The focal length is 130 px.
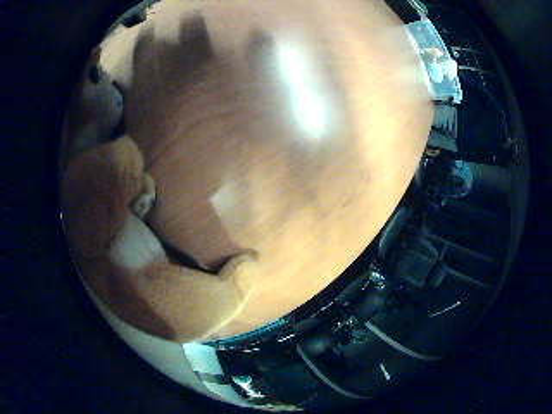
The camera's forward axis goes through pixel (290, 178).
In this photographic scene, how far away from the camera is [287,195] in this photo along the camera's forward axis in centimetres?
9.7

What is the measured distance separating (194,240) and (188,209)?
0.025 metres

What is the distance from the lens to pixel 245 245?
0.089m

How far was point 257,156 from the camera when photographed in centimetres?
8.2

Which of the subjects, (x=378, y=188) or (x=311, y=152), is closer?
(x=311, y=152)

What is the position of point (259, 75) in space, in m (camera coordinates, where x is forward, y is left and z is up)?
(0.071, 0.022, 0.068)

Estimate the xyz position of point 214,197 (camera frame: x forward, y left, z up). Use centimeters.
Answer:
(7.4, 5.0, -1.3)

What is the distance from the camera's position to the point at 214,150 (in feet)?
0.228

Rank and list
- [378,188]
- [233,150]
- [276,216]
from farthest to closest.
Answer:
[378,188] → [276,216] → [233,150]

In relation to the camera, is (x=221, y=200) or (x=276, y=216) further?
(x=276, y=216)

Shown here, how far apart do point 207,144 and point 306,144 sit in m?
0.067

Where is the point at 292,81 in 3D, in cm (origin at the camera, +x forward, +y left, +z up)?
(8.1, 0.0, 6.9)

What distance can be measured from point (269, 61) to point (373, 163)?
0.492 feet

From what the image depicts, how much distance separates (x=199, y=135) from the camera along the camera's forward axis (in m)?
0.063

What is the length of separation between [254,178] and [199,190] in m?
0.037

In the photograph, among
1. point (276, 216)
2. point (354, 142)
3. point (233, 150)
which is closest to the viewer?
point (233, 150)

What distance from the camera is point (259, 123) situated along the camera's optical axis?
78mm

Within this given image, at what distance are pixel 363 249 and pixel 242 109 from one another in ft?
0.807

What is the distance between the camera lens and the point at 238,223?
3.31 inches

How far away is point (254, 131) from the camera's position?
78 millimetres

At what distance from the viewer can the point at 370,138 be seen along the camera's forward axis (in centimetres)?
13.1

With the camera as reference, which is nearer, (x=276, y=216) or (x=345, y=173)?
(x=276, y=216)

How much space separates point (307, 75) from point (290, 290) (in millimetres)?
224
